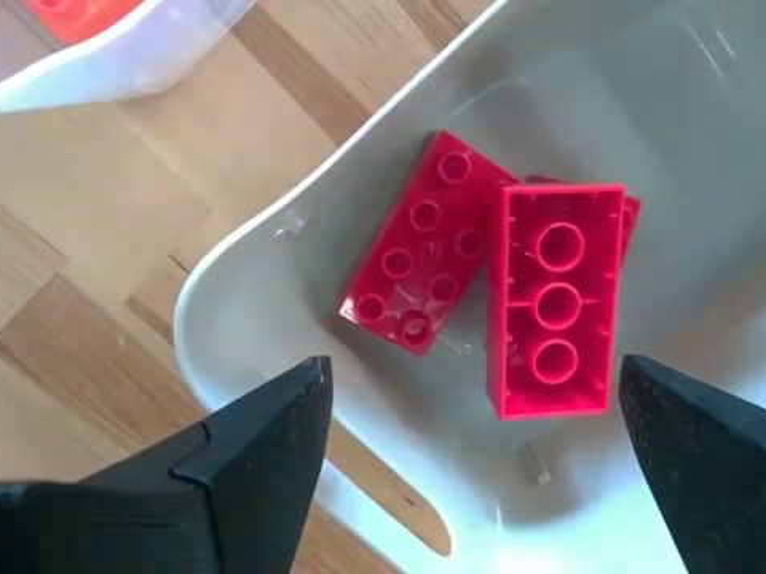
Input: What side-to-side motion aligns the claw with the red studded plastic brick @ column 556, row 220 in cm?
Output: The sideways correction needed to align the end effector with the red studded plastic brick @ column 556, row 220 is 2cm to the right.
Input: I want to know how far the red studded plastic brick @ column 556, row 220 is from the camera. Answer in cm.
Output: The camera sees the red studded plastic brick @ column 556, row 220 at a depth of 13cm.
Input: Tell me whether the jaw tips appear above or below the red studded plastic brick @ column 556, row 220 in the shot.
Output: In the shot, the jaw tips are below the red studded plastic brick @ column 556, row 220.
